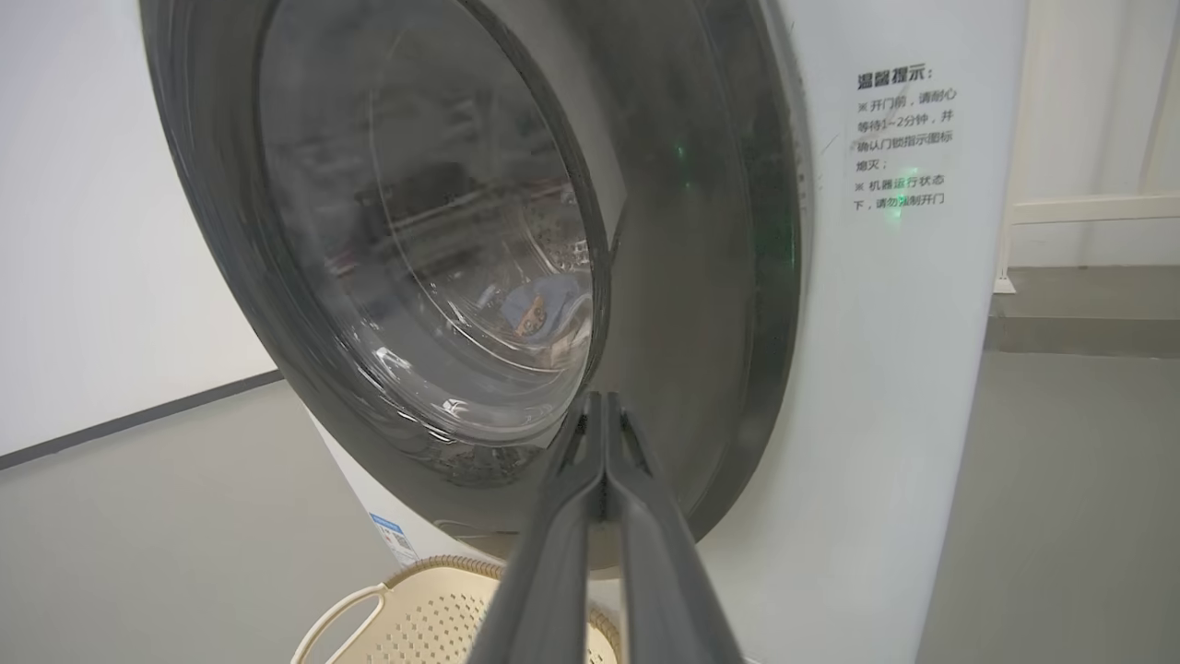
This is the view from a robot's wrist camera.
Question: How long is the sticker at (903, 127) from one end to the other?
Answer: I'd say 4.8 centimeters.

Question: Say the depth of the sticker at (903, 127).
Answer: Estimated at 13.9 centimeters.

